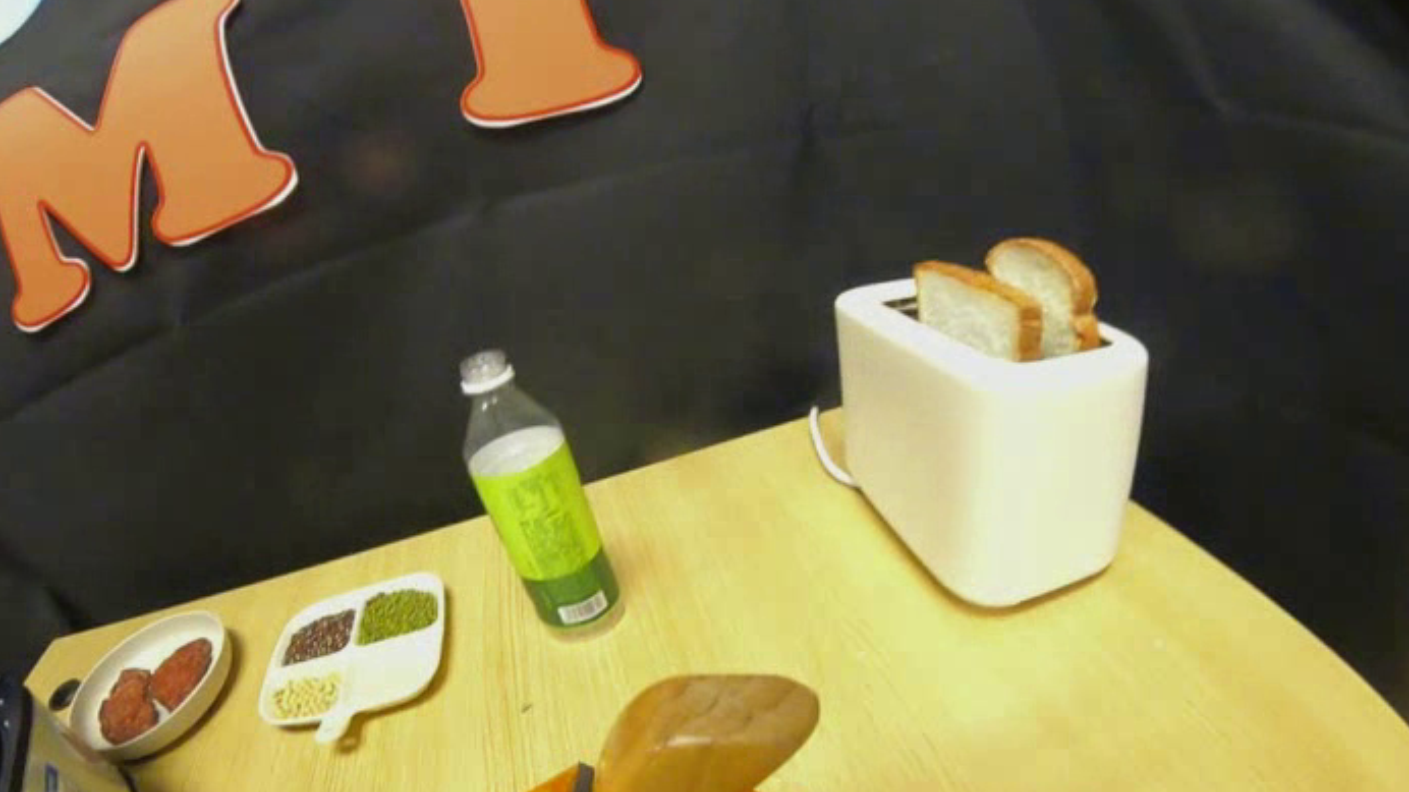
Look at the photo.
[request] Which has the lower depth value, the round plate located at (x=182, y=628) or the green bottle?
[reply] That would be the green bottle.
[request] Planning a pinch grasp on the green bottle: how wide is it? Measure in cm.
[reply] Something like 5.8 cm.
